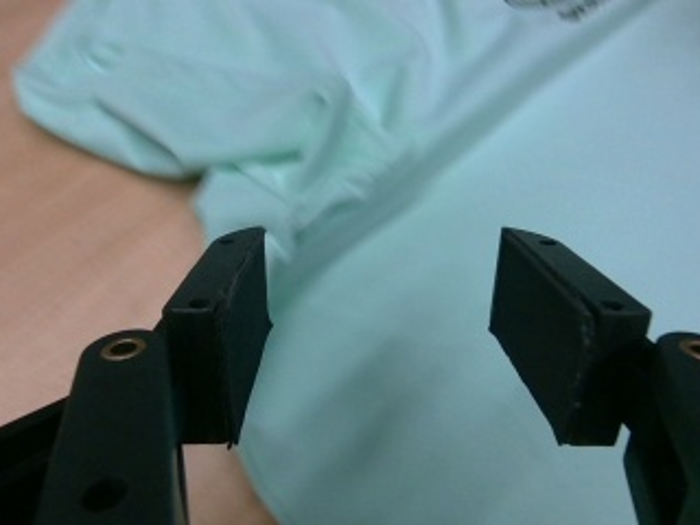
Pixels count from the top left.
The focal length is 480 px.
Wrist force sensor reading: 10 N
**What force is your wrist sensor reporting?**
10 N

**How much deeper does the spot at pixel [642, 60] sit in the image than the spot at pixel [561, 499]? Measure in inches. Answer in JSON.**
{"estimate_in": 3.6}

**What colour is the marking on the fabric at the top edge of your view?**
Dark, almost black

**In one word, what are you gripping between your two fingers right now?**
Nothing

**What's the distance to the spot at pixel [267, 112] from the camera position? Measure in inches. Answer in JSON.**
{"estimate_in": 7.7}

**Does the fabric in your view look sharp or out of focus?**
Blurry and out of focus

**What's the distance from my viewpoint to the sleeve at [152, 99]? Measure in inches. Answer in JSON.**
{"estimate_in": 7.8}

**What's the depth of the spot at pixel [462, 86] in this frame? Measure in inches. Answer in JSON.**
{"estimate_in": 8.2}

